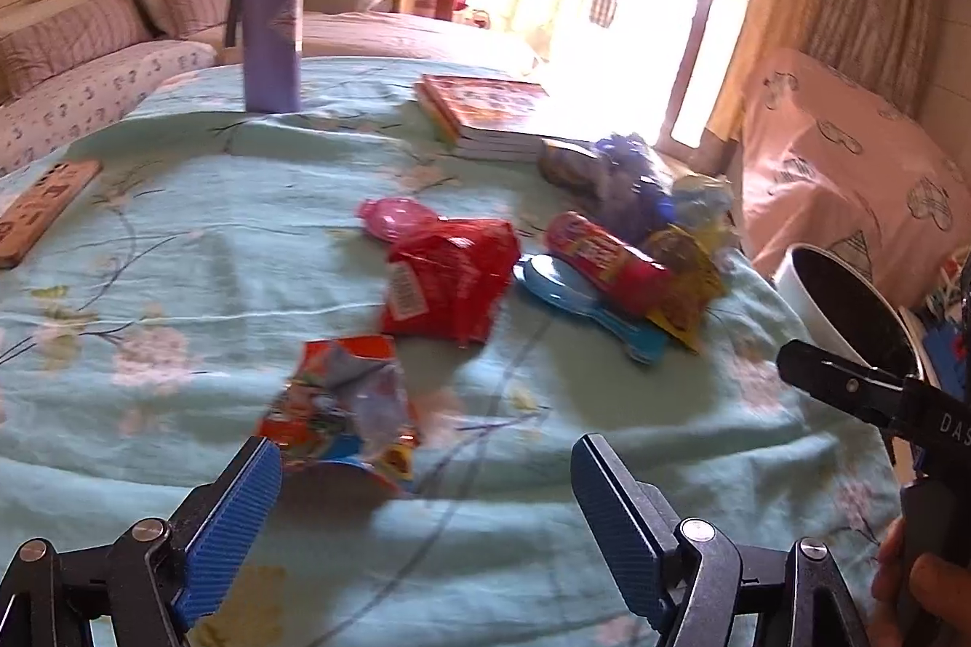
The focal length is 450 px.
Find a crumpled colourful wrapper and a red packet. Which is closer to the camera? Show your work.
Crumpled colourful wrapper: pixel (340, 411), depth ~ 15.6 cm
Red packet: pixel (450, 279), depth ~ 21.1 cm
Depths: 15.6 < 21.1
Answer: crumpled colourful wrapper
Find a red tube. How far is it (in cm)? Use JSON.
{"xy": [602, 258], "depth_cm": 24.5}
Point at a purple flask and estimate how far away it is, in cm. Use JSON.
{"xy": [271, 33], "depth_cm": 34.8}
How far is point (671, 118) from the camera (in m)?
1.88
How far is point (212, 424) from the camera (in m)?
0.18
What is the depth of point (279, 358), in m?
0.21
